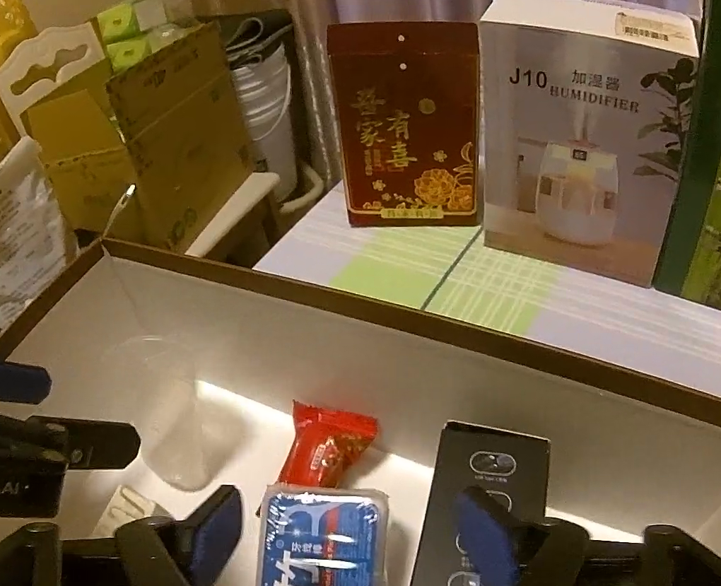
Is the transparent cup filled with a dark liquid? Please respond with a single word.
No
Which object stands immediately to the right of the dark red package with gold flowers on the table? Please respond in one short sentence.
A humidifier box stands immediately to its right.
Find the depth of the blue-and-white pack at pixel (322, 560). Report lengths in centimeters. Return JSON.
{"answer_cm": 19.7}
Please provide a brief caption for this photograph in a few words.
Assorted items in a white-lined open container
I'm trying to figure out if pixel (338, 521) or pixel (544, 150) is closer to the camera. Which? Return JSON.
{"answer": "pixel (338, 521)"}
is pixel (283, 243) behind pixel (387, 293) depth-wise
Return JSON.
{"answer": true}
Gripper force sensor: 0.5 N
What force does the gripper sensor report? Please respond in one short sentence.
The gripper sensor reports a force of 0.5 N.
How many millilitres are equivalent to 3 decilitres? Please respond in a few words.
300 millilitres
